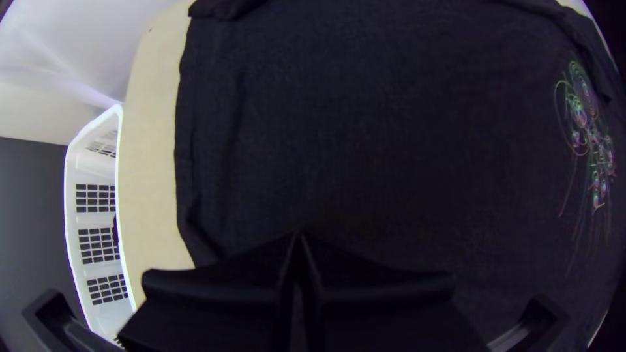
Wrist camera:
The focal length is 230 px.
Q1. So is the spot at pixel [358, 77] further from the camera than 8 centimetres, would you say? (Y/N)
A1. Y

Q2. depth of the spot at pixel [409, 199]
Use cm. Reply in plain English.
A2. The spot at pixel [409, 199] sits about 12.3 centimetres away.

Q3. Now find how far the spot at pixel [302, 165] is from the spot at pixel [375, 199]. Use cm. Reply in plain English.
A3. About 5.1 centimetres.

